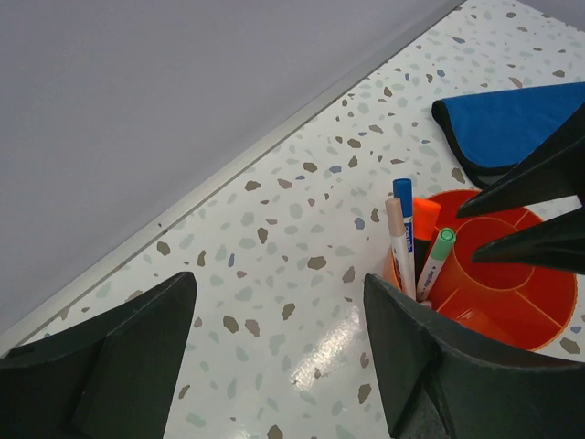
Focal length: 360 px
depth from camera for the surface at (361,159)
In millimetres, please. About 464 millimetres from the camera.
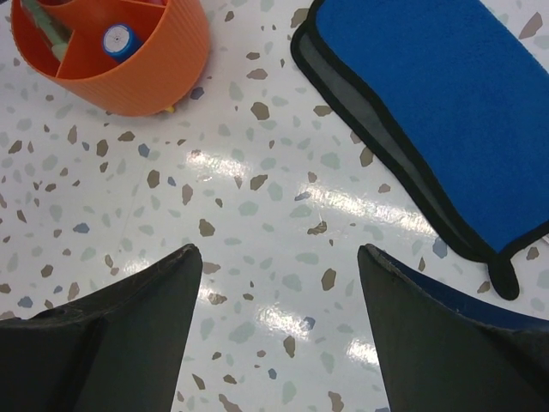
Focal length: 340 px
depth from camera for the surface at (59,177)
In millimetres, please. About 367 millimetres from the camera.
